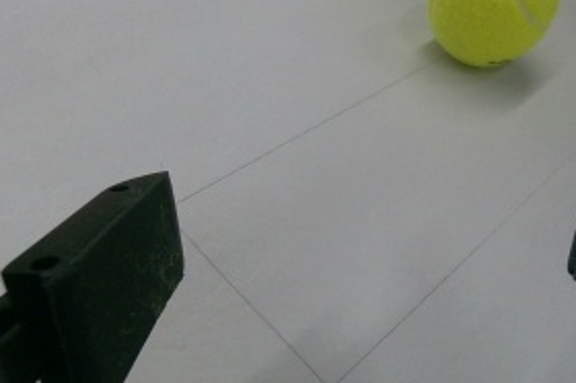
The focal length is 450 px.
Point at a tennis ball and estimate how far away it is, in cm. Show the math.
Pixel: (490, 21)
Opposite edges: (430, 25), (548, 25)
Span in pixels = 548 - 430 = 118 px
True span ~ 5.6 cm
Distance = focal length * true span / span in pixels = 450 * 5.6 / 118 = 21.4 cm
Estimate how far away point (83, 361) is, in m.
0.07
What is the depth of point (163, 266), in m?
0.09
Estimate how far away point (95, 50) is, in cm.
22.2
